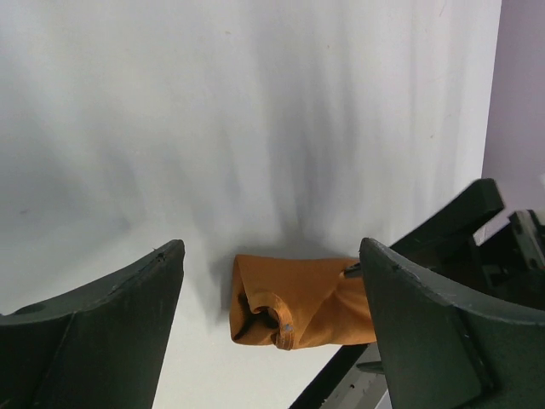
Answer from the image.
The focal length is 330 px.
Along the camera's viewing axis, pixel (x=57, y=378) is 6.4 cm out.
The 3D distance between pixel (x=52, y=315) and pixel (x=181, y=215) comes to 11.2 cm.
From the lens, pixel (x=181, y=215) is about 17.8 cm away.
